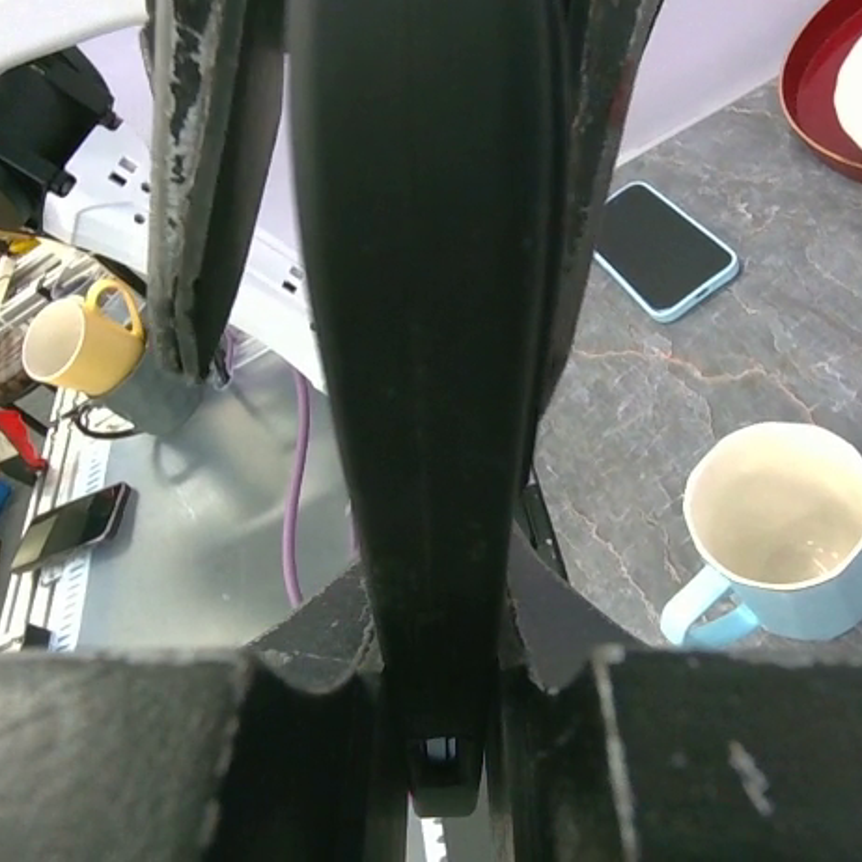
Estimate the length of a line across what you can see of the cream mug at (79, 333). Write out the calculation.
Physical size ≈ 9.8 cm
Opposite edges: (63, 299), (107, 390)
Size in pixels = sqrt((107 - 63)^2 + (390 - 299)^2) = 101 px
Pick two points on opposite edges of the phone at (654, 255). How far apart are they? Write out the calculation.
Physical size ≈ 7.8 cm
Opposite edges: (623, 286), (692, 218)
Size in pixels = sqrt((692 - 623)^2 + (286 - 218)^2) = 97 px
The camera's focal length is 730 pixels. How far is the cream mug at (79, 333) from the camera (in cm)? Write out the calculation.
Depth = focal length * physical size / size in pixels = 730 * 9.8 / 101 = 70.8 cm
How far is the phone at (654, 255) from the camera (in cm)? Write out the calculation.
Depth = focal length * physical size / size in pixels = 730 * 7.8 / 97 = 58.7 cm
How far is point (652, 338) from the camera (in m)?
0.551
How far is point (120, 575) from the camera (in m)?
0.702
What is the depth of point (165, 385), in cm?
75.6
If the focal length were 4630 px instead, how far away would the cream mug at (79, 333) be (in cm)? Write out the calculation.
Depth = focal length * physical size / size in pixels = 4630 * 9.8 / 101 = 449.2 cm
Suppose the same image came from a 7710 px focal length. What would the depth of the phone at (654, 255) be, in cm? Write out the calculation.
Depth = focal length * physical size / size in pixels = 7710 * 7.8 / 97 = 620.0 cm
